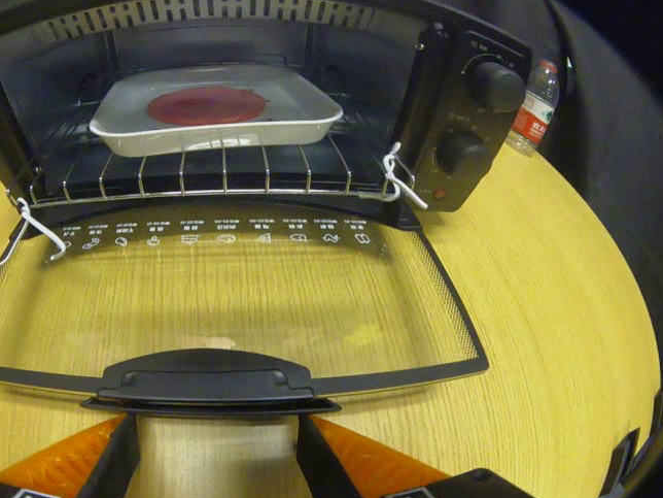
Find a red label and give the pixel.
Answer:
(528,121)

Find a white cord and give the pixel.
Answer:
(43, 229)

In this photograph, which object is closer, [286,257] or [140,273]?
[140,273]

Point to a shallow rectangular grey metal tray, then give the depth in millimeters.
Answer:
(214,130), 157 millimeters

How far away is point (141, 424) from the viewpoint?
113mm

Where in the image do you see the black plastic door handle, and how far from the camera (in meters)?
[207,382], 0.100 meters

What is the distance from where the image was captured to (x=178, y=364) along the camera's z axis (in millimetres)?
101

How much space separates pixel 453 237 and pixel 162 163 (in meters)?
0.231

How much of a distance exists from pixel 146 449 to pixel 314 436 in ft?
0.256

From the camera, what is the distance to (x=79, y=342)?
12.5 centimetres

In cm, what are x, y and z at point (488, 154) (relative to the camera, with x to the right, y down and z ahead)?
(11.2, -7.4, 19.7)

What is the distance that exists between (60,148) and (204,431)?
0.722 ft

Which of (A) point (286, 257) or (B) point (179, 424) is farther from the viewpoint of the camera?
(A) point (286, 257)

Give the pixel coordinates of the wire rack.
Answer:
(214, 178)

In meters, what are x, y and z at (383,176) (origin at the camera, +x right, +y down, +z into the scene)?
(0.033, -0.049, 0.195)

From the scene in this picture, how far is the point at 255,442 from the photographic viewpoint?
126 millimetres

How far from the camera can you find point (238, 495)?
104 millimetres

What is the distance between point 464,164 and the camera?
0.658 ft

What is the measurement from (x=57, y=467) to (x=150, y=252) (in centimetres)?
14.9

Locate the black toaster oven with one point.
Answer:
[235, 1]

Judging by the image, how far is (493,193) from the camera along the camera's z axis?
361 millimetres

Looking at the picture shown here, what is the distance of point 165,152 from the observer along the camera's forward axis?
15.8 cm

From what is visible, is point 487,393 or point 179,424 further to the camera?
point 487,393
